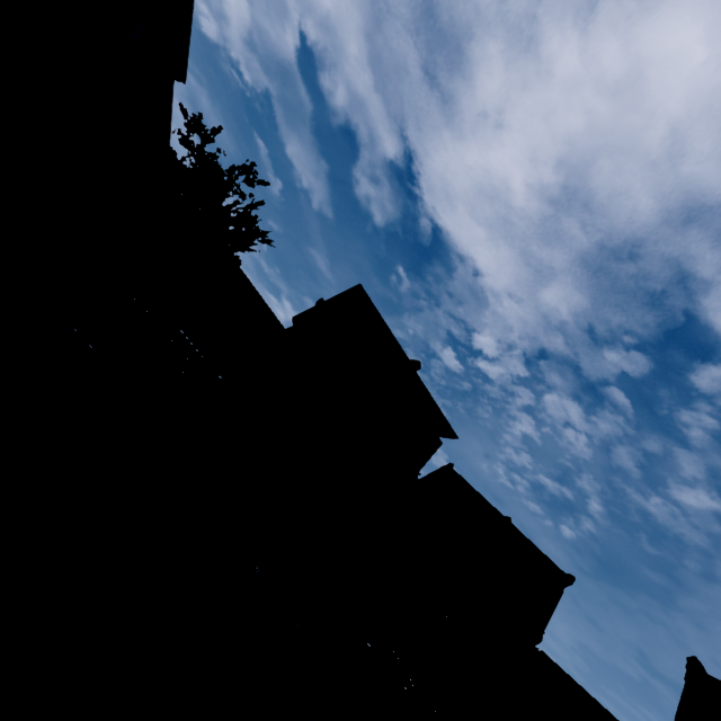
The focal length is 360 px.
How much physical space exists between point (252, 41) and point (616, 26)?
7890 centimetres

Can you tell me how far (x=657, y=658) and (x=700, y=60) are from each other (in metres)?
128

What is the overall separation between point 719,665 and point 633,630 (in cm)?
1492

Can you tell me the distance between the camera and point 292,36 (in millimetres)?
77625

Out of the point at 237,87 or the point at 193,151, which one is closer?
the point at 193,151

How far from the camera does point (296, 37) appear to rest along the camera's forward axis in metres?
77.9

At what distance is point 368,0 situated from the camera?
3056 inches

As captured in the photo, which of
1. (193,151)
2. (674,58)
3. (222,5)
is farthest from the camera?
(674,58)

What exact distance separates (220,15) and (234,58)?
713 cm

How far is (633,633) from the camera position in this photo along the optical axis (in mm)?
79000

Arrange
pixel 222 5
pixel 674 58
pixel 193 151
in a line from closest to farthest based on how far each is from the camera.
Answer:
1. pixel 193 151
2. pixel 222 5
3. pixel 674 58

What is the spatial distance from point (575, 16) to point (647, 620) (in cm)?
13357

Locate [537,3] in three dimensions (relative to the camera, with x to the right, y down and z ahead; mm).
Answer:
(38760, -77889, 78750)

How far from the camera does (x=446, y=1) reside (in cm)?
7894

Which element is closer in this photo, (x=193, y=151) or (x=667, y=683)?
(x=193, y=151)

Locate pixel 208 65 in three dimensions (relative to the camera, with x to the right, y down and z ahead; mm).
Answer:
(-31629, -61493, 75250)

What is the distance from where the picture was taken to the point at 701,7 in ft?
244

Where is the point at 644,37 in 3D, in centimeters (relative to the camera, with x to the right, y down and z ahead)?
(6184, -7017, 7838)

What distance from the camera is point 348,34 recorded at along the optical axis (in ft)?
261

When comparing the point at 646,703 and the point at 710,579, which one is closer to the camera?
the point at 646,703

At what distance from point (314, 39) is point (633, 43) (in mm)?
69939

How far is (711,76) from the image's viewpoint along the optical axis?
3063 inches

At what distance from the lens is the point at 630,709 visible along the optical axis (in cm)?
7425
